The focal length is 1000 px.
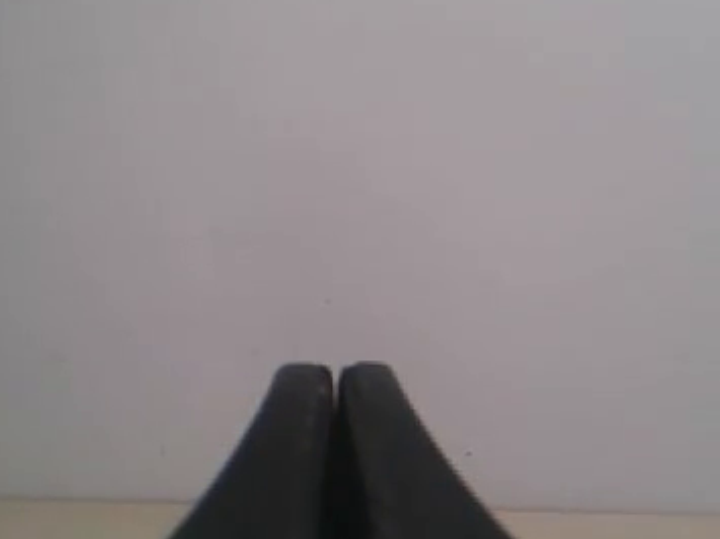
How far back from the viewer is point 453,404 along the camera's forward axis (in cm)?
69.3

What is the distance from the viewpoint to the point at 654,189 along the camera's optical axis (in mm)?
612

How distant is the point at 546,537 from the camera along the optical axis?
0.690 metres

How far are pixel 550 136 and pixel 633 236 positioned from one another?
0.081 metres

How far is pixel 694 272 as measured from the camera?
24.70 inches

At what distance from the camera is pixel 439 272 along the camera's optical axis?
0.657 meters

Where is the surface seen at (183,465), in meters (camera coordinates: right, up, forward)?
(-0.129, -0.142, 0.750)

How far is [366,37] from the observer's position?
60.9 centimetres

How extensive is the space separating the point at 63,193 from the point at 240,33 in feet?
0.568

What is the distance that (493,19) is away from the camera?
0.592m

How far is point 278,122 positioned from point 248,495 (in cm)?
56.4

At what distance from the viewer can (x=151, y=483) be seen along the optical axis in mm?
760

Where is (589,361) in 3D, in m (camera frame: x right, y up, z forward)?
(0.148, -0.059, 0.663)

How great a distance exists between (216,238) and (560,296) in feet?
0.757

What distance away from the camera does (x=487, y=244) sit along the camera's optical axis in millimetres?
644

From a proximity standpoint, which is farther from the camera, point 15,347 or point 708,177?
point 15,347

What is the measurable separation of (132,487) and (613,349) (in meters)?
0.365

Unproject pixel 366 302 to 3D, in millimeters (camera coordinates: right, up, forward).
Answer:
(4, -22, 675)

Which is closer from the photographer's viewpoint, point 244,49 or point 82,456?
point 244,49

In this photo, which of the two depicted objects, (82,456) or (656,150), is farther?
(82,456)

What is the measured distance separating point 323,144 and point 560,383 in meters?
0.221
